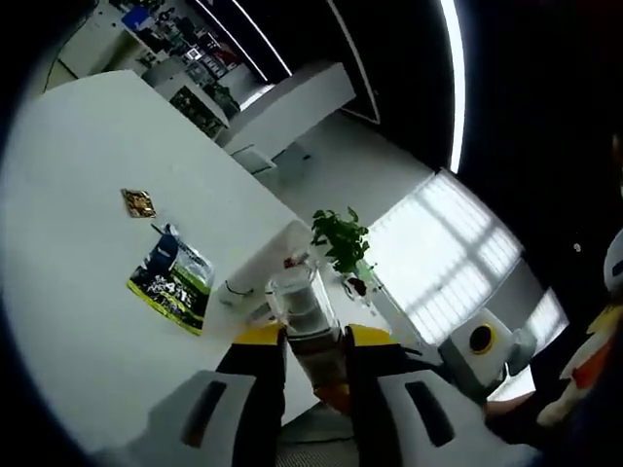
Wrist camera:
Input: Need depth of the potted plant at [341, 239] from the camera. Use cm. Round it.
Output: Looks like 105 centimetres.
Input: Need depth of point [486, 221] from the camera. Use cm. Round it.
Output: Looks like 208 centimetres.
Input: Need depth of the bottle at [304, 316] from the camera. Use cm. Round it.
Output: Looks like 10 centimetres.
Input: Need depth of point [464, 201] from the camera. Use cm. Round it.
Output: Looks like 230 centimetres.
Input: Need depth of point [193, 85] from the camera. Use cm. Round it.
Output: Looks like 181 centimetres.
Input: Need depth of point [281, 194] from the camera. Use cm. Round it.
Output: Looks like 348 centimetres.
Input: What is the direct line distance between the bottle at [304, 316] and the potted plant at [341, 239] in cm? Round it.
Output: Roughly 97 centimetres.
Input: How much more remote from the camera is point [392, 167] than point [421, 223] in cm? Round it.
Output: It's 41 centimetres deeper.
